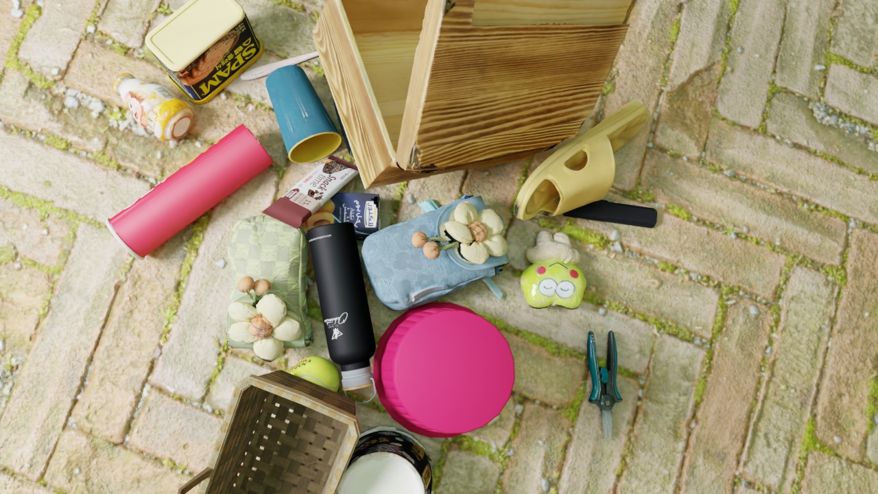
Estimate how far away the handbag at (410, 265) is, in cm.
83.0
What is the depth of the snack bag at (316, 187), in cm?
85.1
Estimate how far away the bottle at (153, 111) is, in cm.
87.8
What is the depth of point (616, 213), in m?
0.909
